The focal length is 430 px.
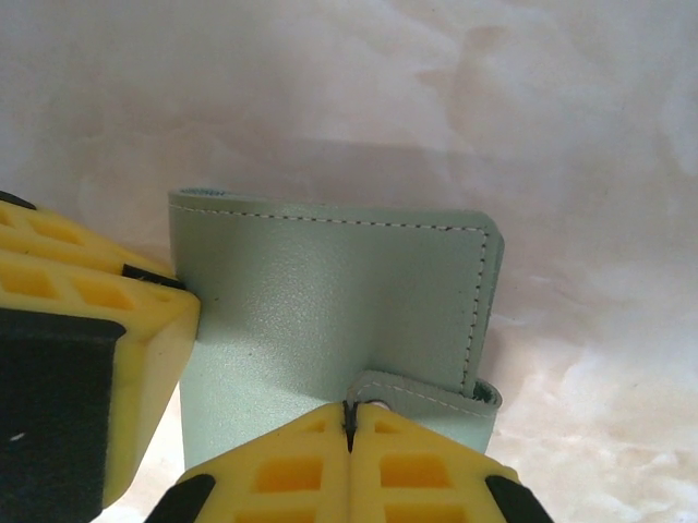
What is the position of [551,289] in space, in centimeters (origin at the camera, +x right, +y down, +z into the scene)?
(5.0, 0.6, 10.6)

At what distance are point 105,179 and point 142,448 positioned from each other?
69 mm

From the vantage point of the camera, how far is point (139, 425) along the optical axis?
0.234 ft

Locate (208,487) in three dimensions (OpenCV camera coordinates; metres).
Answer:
(-0.020, 0.031, 0.060)

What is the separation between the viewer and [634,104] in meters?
0.091

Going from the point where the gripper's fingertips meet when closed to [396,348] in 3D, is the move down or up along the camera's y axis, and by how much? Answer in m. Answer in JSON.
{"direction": "up", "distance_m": 0.017}

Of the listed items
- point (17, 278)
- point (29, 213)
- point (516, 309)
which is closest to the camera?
point (17, 278)

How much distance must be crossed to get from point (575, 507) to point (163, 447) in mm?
129

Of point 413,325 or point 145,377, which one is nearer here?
point 145,377

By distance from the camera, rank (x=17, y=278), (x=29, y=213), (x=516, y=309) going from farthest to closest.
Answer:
(x=516, y=309), (x=29, y=213), (x=17, y=278)

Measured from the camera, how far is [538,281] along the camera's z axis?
0.106 m

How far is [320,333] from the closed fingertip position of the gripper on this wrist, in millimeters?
22

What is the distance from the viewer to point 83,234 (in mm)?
94

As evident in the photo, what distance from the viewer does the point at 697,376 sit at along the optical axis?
0.357 ft

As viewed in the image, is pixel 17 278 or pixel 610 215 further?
pixel 610 215

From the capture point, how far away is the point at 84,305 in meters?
0.065

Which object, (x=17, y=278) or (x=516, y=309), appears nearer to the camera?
(x=17, y=278)

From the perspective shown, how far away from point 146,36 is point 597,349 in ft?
0.438

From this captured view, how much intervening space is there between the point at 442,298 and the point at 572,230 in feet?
0.125

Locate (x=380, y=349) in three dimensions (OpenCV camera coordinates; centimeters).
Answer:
(0.7, 1.8, 9.4)

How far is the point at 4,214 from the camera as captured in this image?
0.082m

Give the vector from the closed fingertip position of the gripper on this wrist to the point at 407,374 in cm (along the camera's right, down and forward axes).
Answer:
(1.2, -1.1, 0.2)

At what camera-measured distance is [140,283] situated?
3.36 inches

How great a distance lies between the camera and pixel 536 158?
0.317 feet

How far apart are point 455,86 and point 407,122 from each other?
13 millimetres

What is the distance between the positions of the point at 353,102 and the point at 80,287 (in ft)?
0.219

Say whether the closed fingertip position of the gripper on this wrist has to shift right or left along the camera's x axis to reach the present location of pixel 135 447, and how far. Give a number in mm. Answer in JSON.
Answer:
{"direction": "left", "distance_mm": 37}
